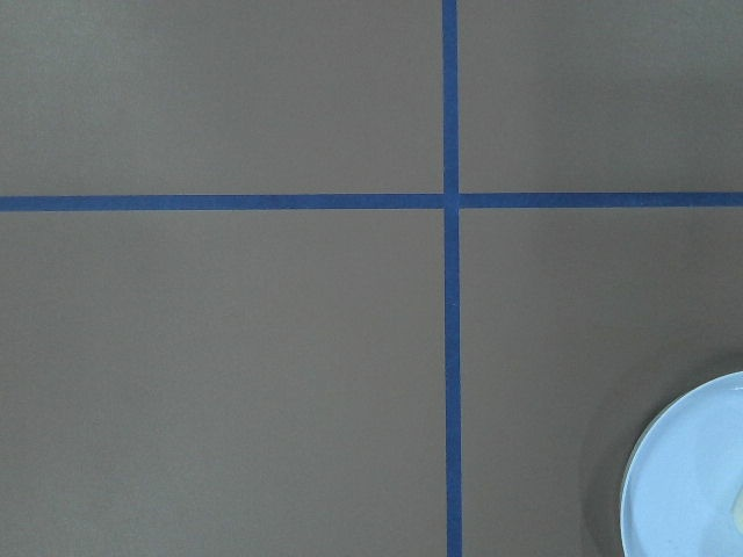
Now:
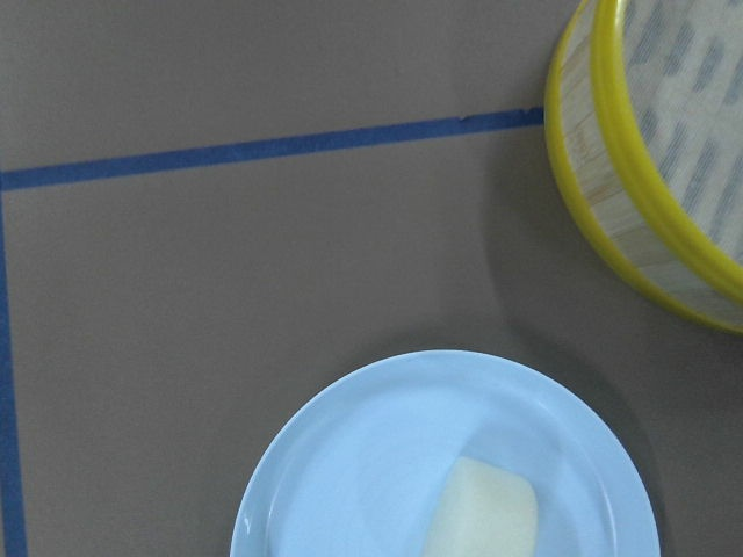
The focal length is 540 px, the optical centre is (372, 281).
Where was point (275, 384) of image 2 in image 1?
[642, 376]
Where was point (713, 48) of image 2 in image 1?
out of view
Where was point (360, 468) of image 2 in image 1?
[698, 443]
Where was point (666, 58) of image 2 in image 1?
out of view
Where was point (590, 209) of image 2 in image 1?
out of view
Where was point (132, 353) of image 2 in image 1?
[543, 340]
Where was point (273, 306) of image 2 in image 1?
[646, 320]
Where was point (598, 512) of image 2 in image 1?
out of view
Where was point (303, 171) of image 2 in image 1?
[679, 221]
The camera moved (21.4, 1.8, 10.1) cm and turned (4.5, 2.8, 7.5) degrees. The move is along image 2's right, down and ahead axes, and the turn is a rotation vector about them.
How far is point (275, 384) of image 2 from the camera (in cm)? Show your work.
In image 1: (642, 376)
Lens distortion: small
Without the rotation = (642, 376) rotated by (-4.5, -2.8, -7.5) degrees = (626, 383)
Parallax in x = 626 - 275 = 351 px
Pixels from centre = 626 - 372 = 254 px
Depth = (focal length * move right - pixels from centre * move ahead) / parallax = (540 * 21.4 - 254 * 10.1) / 351 = (11556 - 2565.4) / 351 = 8990.6 / 351 = 25.6 cm
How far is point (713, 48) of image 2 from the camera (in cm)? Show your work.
In image 1: out of view, so can't triangulate
Estimated depth: about 25.4 cm
